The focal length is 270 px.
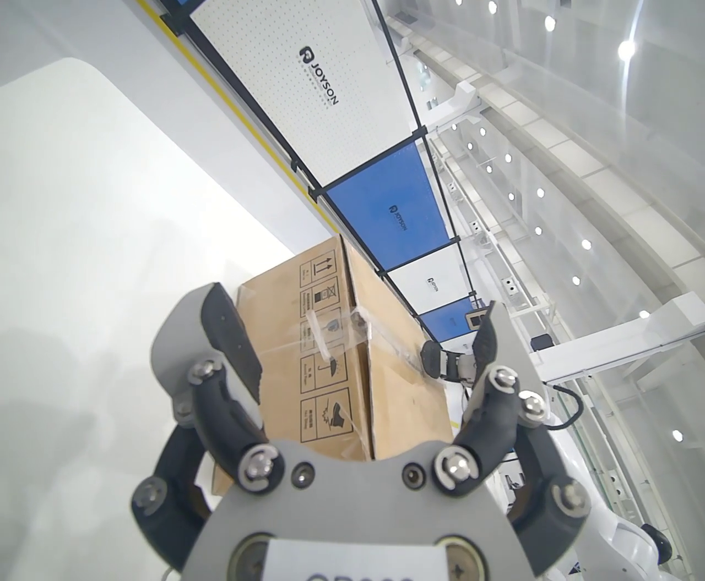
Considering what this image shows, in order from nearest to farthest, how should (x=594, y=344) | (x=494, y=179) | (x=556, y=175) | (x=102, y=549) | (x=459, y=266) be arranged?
(x=102, y=549)
(x=459, y=266)
(x=594, y=344)
(x=556, y=175)
(x=494, y=179)

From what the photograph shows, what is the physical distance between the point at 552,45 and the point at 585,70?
0.811 m

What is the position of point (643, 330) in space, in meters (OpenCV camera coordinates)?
(4.309, 0.611, 3.689)

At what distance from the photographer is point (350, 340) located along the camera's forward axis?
0.240 meters

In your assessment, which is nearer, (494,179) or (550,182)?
(550,182)

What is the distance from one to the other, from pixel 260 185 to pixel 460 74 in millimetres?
6593

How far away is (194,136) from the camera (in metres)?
1.332

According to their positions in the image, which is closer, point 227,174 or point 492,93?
point 227,174

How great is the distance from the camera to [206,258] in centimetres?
32.6

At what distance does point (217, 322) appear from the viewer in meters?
0.090

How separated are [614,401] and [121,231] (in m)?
6.931

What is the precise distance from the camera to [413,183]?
8.165 ft

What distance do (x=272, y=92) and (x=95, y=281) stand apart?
7.212 ft

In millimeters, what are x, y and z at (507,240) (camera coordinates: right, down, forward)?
(3533, -1193, 6234)

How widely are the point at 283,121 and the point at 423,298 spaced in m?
2.900

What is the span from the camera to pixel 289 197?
212.1 cm

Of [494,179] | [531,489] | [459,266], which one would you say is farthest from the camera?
[494,179]

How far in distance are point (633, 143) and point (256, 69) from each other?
5.195m

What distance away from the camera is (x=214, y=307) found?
0.299ft

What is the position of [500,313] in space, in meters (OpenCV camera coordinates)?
(0.058, 0.010, 0.108)

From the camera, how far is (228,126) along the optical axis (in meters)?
1.664

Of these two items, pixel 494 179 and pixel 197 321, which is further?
pixel 494 179

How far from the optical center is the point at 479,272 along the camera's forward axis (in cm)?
594.0
